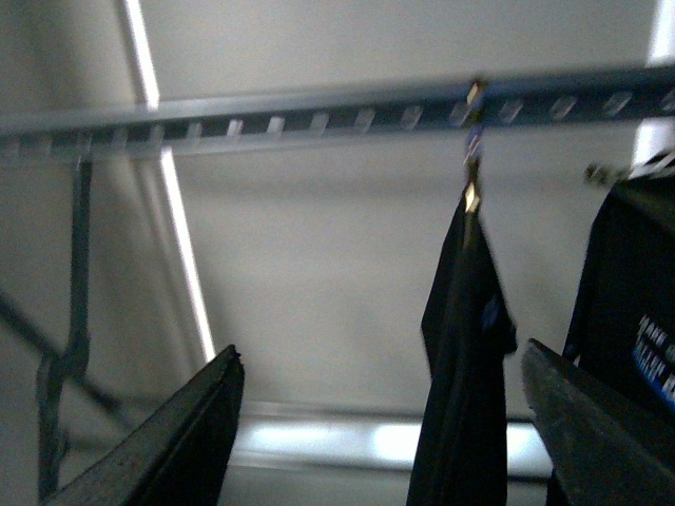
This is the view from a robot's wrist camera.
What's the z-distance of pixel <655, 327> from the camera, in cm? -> 52.3
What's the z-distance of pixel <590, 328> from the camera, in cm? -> 63.2
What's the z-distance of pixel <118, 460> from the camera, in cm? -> 6.5
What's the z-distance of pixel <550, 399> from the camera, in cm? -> 8.5
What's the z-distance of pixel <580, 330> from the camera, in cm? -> 64.0
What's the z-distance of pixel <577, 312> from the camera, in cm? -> 63.4
